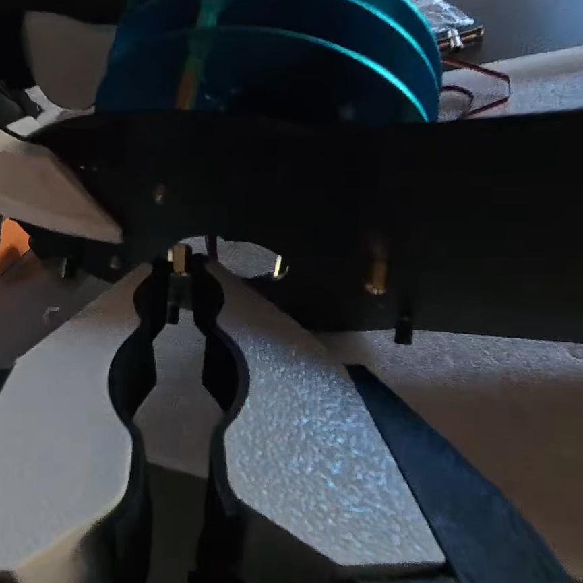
How far away does the spot at column 57, row 292 sit from the point where this was shot in m? Format: JSON
Answer: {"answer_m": 0.939}
Okay, the spot at column 162, row 60 versus the spot at column 452, row 440: which one's closer to the camera? Format: JSON
Answer: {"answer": "spot at column 162, row 60"}
How far is the spot at column 205, row 546 from where the picture was taken in m? Format: JSON
Answer: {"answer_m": 0.197}
How far does the spot at column 280, row 466 lie from the point of view of this shot in m? Format: JSON
Answer: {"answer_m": 0.077}
Compute the norm of the vector from the spot at column 280, row 466 to the spot at column 369, row 64. Give it in m. Format: JSON
Answer: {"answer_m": 0.118}
